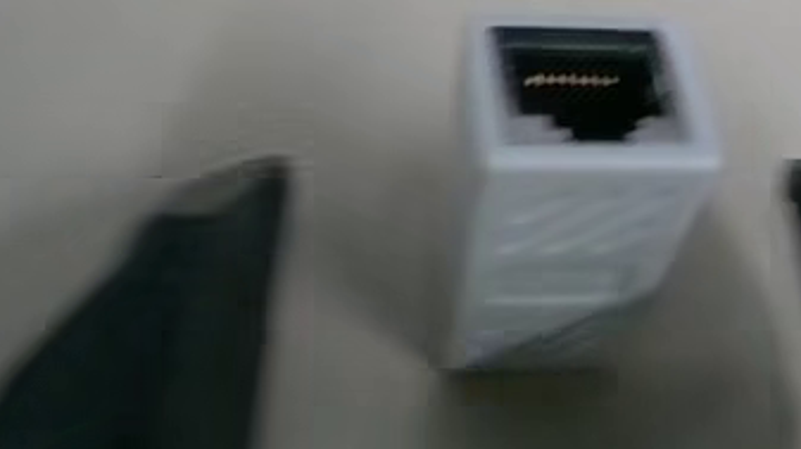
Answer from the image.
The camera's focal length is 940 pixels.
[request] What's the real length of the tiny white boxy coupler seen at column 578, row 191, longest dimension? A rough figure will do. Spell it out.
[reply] thirty-six millimetres
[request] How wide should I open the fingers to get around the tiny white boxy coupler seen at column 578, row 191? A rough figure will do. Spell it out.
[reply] twenty-one millimetres
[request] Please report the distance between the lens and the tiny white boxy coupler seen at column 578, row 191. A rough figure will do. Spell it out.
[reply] eighty-four millimetres
